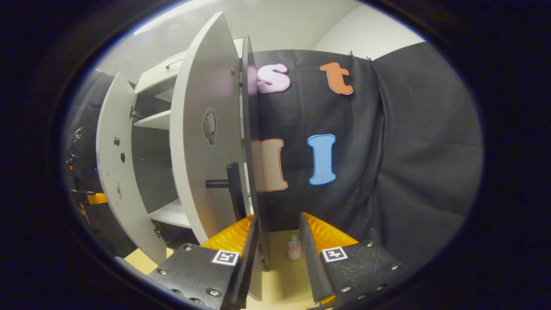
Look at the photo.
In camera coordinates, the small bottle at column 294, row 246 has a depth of 48.3 centimeters.
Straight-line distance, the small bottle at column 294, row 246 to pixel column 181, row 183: 60.1 centimeters.
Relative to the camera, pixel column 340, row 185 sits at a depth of 76.8 centimeters.
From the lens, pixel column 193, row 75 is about 9.7 centimeters away.
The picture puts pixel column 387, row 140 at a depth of 66.1 centimeters.
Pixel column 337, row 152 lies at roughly 73.4 centimeters from the camera.
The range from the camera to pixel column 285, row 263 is 49.1 centimeters.
